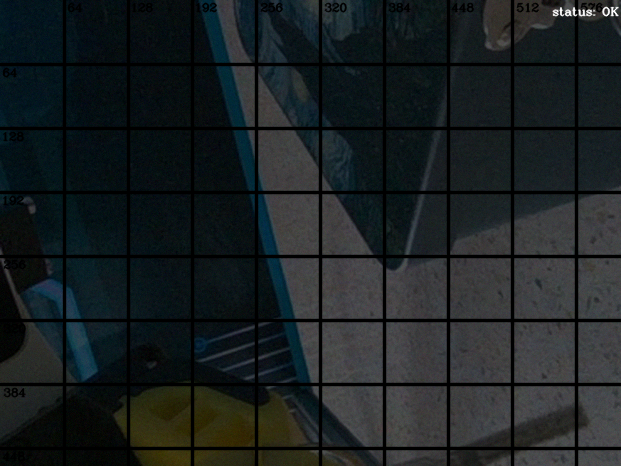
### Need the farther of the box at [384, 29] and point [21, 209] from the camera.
point [21, 209]

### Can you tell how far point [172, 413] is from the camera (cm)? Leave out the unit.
15.5

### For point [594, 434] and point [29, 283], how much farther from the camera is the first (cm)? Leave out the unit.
7.3

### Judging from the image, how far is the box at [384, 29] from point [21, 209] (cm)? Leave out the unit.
10.1

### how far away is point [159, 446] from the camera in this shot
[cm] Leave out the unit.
14.3

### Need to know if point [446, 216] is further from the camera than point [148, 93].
nope

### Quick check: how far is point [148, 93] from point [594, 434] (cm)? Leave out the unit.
54.1

